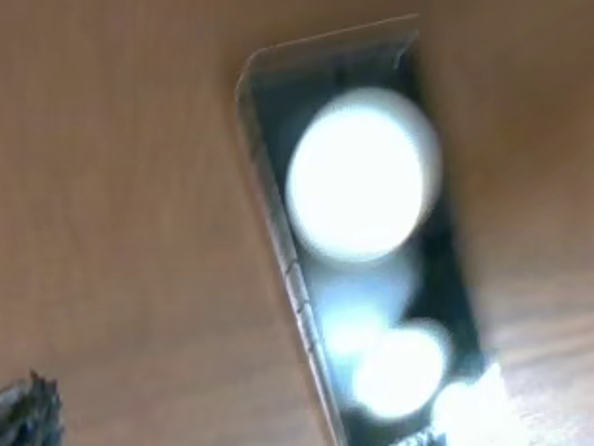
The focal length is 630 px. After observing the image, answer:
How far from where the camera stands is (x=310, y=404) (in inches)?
9.29

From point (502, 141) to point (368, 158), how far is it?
0.068 meters

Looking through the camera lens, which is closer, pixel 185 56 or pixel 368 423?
pixel 185 56

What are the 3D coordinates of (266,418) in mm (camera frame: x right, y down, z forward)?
(-11, 70, 230)

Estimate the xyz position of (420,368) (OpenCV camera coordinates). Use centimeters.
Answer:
(4.9, 5.8, 24.7)

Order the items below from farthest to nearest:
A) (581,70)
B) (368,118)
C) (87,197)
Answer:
(581,70) > (368,118) > (87,197)

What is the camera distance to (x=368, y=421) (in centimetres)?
24.0

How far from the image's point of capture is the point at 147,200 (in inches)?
8.26

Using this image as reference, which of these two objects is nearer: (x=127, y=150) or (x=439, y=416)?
(x=127, y=150)

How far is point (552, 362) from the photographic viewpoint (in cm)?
27.8

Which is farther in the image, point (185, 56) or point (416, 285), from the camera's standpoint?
point (416, 285)

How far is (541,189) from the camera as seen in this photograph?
267mm

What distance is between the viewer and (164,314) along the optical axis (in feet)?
0.703

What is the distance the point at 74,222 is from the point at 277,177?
0.067 m

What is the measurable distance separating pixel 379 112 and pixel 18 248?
0.423 ft

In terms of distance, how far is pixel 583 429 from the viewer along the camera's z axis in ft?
0.944

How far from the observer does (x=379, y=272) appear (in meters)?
0.237

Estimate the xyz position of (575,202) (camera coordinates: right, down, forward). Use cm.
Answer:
(12.8, -0.9, 27.5)

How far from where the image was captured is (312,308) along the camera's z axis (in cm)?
22.8

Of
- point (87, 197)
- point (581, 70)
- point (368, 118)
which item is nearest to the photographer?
point (87, 197)

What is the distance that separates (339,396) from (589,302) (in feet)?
0.437

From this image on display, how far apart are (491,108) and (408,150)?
4.8cm

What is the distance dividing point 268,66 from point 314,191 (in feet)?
0.153
